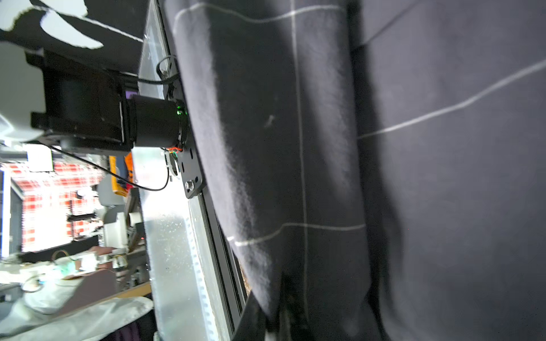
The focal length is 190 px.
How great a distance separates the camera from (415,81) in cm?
7.1

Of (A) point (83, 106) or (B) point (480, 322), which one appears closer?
(B) point (480, 322)

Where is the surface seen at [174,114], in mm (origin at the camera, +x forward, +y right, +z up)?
(242, -121, 70)

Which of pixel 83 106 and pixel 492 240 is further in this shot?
pixel 83 106

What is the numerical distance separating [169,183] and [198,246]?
14.6 cm

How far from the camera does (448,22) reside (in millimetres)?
64

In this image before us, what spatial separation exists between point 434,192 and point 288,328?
2.78 inches

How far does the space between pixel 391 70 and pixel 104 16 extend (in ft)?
1.877

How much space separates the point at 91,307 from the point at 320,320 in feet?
3.254

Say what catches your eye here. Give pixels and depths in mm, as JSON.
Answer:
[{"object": "cloth", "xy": [442, 177], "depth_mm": 70}]

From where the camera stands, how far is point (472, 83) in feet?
0.202

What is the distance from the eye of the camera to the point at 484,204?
6.4 centimetres

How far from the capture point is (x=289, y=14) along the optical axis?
7.7 centimetres

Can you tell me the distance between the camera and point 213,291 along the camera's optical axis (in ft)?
0.807

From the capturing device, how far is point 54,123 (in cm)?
16.0

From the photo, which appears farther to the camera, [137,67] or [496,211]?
[137,67]

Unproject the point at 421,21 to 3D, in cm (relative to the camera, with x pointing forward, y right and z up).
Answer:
(6.8, 5.4, 5.1)

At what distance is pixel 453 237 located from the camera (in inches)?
2.81
